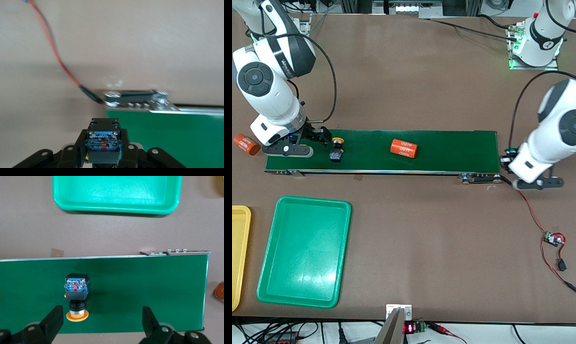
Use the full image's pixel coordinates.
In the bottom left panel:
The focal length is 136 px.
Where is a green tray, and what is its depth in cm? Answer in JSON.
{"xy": [115, 209], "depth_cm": 27.0}
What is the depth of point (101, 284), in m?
0.25
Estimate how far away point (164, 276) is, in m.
0.24
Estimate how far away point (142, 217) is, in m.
0.30
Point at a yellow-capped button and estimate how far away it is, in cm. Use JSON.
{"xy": [76, 297], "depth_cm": 21.1}
